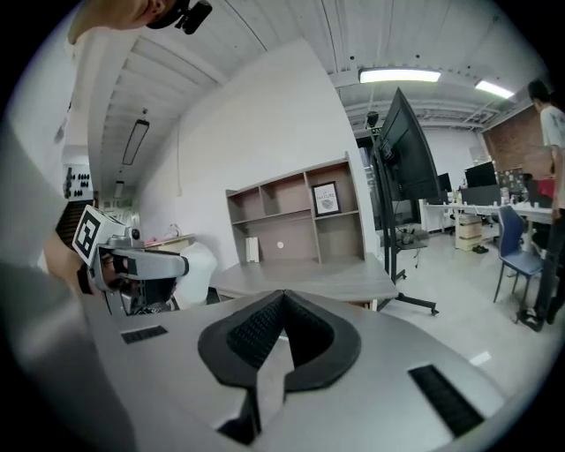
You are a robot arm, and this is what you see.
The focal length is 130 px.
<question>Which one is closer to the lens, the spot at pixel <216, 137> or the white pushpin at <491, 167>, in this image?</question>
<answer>White pushpin not found.</answer>
